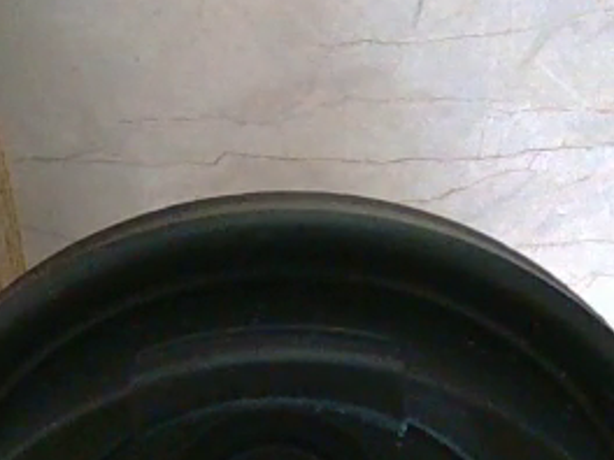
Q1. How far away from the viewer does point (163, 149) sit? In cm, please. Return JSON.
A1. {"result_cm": 22.2}

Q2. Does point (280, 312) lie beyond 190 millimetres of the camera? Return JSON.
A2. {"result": false}

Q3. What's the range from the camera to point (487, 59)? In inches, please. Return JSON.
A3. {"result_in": 8.5}

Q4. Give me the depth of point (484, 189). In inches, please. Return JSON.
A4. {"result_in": 8.7}

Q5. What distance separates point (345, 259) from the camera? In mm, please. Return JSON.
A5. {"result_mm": 82}

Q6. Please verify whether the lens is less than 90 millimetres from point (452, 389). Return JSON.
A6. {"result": true}

